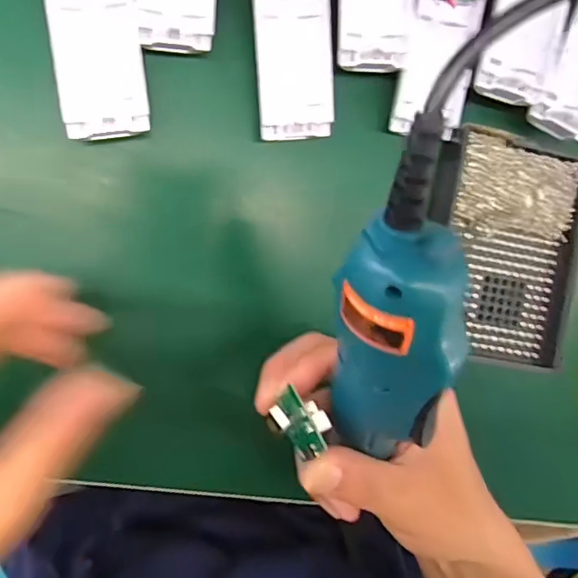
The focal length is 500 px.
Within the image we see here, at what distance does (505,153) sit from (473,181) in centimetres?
2.6

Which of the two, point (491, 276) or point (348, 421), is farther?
point (491, 276)

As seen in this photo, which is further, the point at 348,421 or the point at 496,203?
the point at 496,203

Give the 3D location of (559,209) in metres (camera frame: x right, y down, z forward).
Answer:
(0.164, -0.052, 0.335)

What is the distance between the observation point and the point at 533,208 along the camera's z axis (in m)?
0.332

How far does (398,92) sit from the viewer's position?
29.4cm

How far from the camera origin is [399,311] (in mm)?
163

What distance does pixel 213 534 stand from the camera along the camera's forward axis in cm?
39.6

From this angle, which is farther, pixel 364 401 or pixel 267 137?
pixel 267 137

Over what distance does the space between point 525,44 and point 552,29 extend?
15 millimetres

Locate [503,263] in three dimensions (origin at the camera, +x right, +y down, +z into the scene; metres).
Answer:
(0.130, -0.019, 0.335)

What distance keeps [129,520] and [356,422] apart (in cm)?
23.8

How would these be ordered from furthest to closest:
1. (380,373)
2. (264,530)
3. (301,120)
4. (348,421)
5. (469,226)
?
(264,530)
(469,226)
(301,120)
(348,421)
(380,373)

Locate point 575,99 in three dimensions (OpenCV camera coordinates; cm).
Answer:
(17.8, -12.2, 33.3)

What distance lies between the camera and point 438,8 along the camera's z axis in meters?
0.296

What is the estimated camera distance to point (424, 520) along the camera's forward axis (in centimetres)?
25.0

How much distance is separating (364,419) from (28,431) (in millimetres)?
131

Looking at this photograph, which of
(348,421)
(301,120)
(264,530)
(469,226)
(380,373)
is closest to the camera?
(380,373)

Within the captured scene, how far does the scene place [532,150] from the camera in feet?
1.064

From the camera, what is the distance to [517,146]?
0.321 metres

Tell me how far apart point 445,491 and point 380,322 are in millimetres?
125

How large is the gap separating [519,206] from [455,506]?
0.176 meters

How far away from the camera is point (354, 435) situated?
23.4cm
